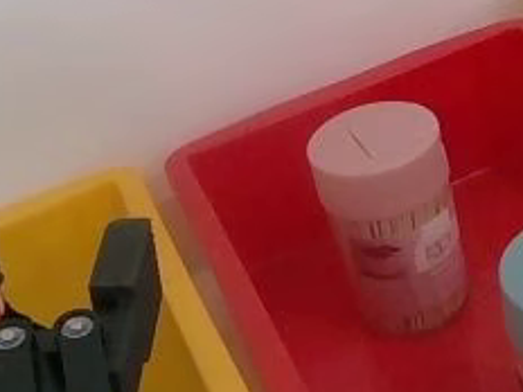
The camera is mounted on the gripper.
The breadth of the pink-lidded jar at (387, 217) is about five centimetres.
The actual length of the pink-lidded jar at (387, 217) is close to nine centimetres.
